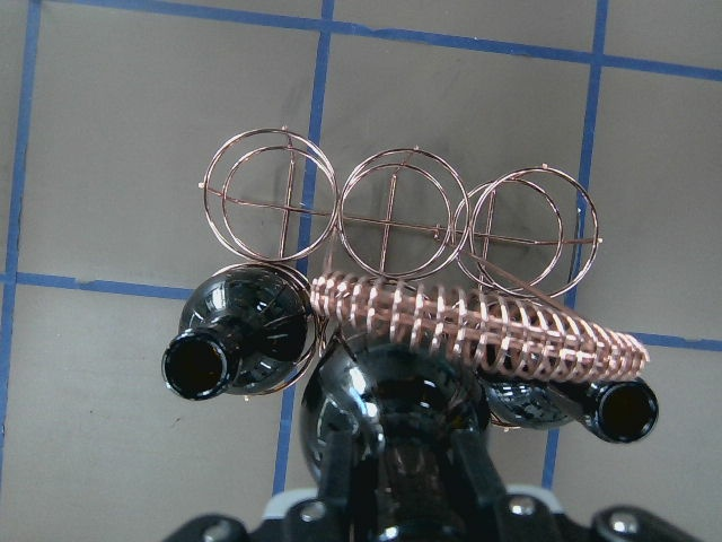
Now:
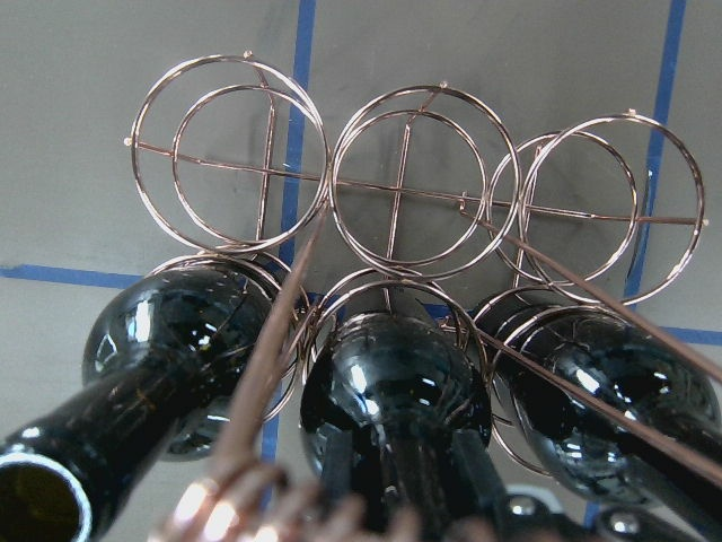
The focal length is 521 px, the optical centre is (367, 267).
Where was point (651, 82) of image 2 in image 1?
[576, 143]
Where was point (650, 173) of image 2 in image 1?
[579, 210]
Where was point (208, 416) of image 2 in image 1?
[260, 362]
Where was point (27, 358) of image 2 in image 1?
[95, 354]
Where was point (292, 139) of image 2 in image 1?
[307, 185]
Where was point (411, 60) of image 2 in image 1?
[396, 127]
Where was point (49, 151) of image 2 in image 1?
[121, 194]
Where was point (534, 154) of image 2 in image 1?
[489, 196]
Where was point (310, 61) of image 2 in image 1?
[321, 128]
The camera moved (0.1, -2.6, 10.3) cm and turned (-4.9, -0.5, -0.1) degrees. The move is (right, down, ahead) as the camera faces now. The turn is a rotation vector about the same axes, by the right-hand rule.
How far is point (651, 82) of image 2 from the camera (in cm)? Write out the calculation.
Same point in image 1: (576, 143)
Lens distortion: small
Without the rotation = (576, 143) rotated by (4.9, 0.5, 0.1) degrees = (587, 95)
Disparity in x = 587 − 651 = -64 px
Pixels from centre = 587 − 367 = 220 px
Depth = (focal length × move right − pixels from centre × move ahead) / disparity = (521 × 0.1 − 220 × 10.3) / (-64) = (52.1 − 2266) / (-64) = -2213.9 / (-64) = 34.6 cm
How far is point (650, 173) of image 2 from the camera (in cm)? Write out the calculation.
Same point in image 1: (579, 210)
Lens distortion: small
Without the rotation = (579, 210) rotated by (4.9, 0.5, 0.1) degrees = (587, 164)
Disparity in x = 587 − 650 = -63 px
Pixels from centre = 587 − 367 = 220 px
Depth = (focal length × move right − pixels from centre × move ahead) / disparity = (521 × 0.1 − 220 × 10.3) / (-63) = (52.1 − 2266) / (-63) = -2213.9 / (-63) = 35.1 cm
